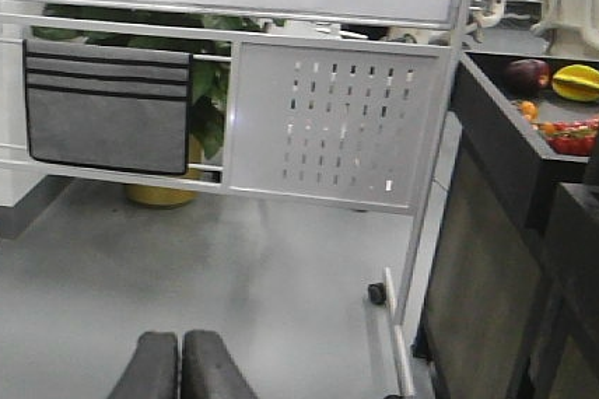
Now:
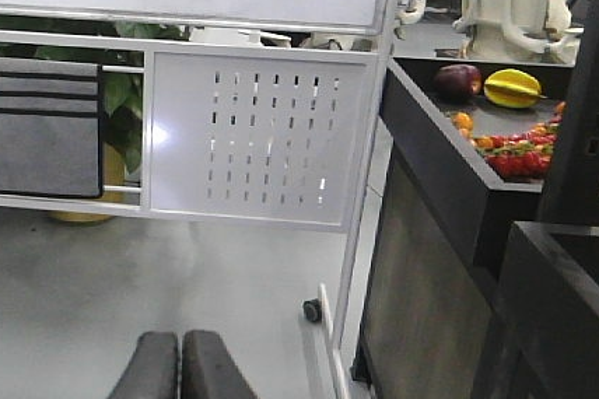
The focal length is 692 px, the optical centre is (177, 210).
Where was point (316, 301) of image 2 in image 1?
[381, 285]
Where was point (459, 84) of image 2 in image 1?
[528, 78]
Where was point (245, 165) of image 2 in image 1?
[319, 149]
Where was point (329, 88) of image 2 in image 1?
[403, 79]
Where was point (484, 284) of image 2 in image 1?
[535, 246]
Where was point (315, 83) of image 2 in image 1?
[390, 73]
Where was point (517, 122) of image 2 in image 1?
[582, 113]
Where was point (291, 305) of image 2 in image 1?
[356, 288]
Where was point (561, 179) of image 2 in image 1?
out of view
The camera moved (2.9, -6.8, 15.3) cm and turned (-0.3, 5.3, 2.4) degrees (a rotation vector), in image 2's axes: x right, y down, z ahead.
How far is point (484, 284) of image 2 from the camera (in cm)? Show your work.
In image 1: (535, 246)
Lens distortion: small
With the camera's turn undone = (535, 246) rotated by (0.3, -5.3, -2.4) degrees = (458, 228)
Shift in y = 228 − 284 = -56 px
Pixels from centre = 228 − 210 = 18 px
Depth = (focal length × move down − pixels from centre × move ahead) / shift = (692 × (-6.8) − 18 × 15.3) / (-56) = (-4705.6 − 275.4) / (-56) = -4981 / (-56) = 88.9 cm
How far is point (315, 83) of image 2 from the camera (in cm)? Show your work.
In image 1: (390, 73)
Lens distortion: small
With the camera's turn undone = (390, 73) rotated by (0.3, -5.3, -2.4) degrees = (316, 65)
Shift in y = 65 − 83 = -18 px
Pixels from centre = 65 − 210 = -145 px
Depth = (focal length × move down − pixels from centre × move ahead) / shift = (692 × (-6.8) − (-145) × 15.3) / (-18) = (-4705.6 − (-2218.5)) / (-18) = -2487.1 / (-18) = 138.2 cm
